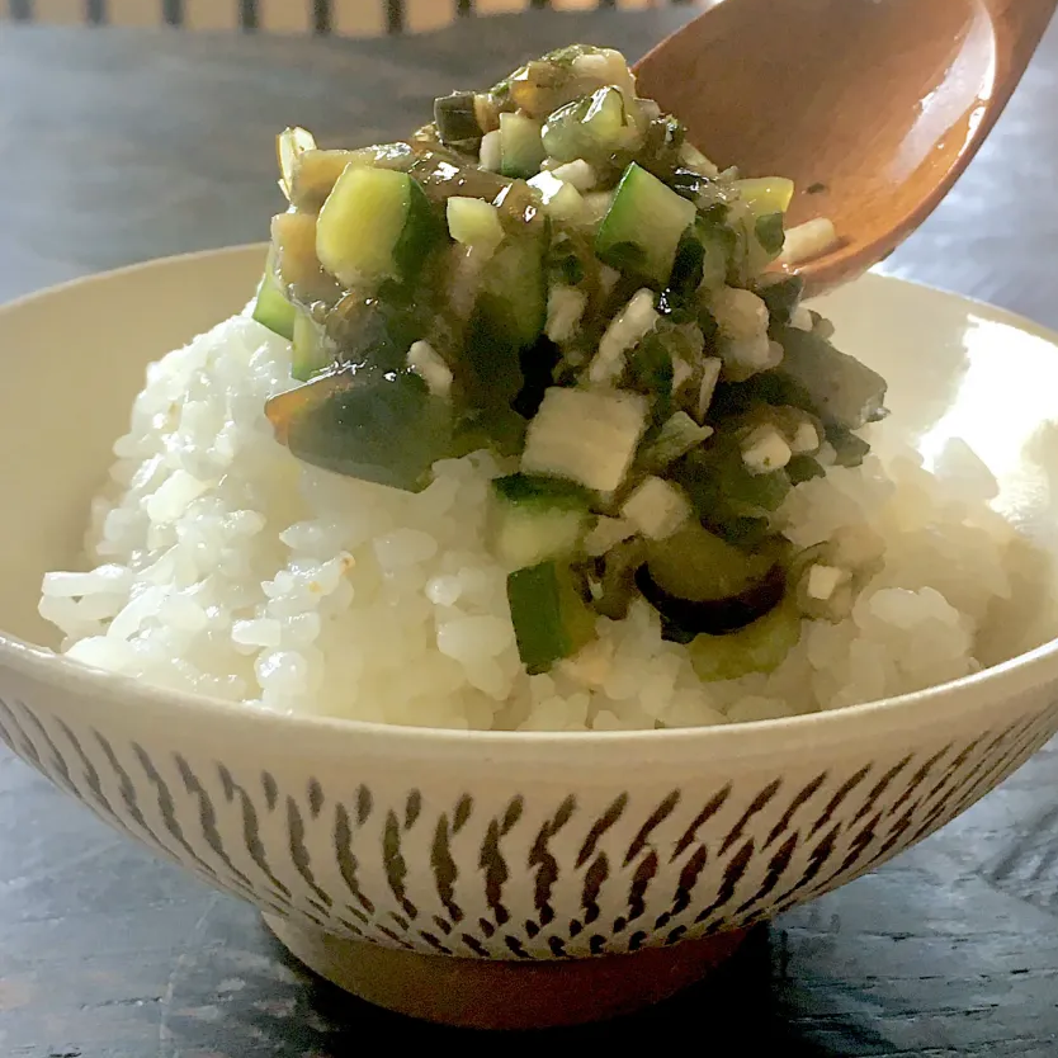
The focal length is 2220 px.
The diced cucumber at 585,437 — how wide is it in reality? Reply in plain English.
1 centimeter, roughly.
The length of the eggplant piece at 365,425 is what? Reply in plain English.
Approximately 2 centimeters.
